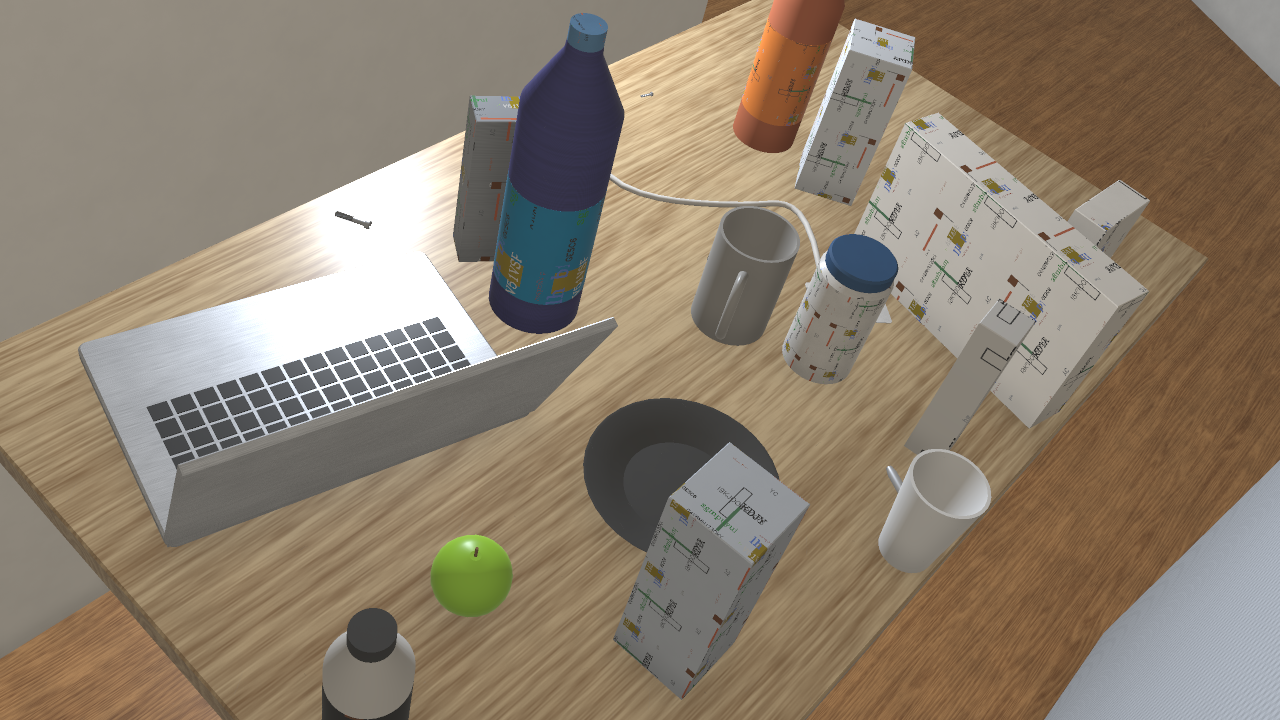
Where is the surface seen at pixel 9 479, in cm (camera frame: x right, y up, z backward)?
(-68.4, -13.0, -125.3)

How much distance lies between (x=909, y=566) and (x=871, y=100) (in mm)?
515

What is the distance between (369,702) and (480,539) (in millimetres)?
184

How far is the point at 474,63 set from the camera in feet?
4.654

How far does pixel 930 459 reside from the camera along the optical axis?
0.973 meters

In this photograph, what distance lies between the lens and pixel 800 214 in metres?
1.296

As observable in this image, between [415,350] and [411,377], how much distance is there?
32mm

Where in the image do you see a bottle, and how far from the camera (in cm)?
(556, 183), 96.5 cm

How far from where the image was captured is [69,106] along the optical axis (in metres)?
1.018

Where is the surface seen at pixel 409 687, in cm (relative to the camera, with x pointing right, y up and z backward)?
(-14.6, -20.7, -73.2)

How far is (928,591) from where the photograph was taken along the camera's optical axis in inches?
71.04

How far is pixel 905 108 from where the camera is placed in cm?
150.0

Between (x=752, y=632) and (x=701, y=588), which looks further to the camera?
(x=752, y=632)

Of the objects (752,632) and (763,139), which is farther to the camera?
(763,139)

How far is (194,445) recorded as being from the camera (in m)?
0.923

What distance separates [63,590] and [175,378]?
0.652 metres

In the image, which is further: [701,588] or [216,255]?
[216,255]

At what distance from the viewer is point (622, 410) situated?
103.1cm
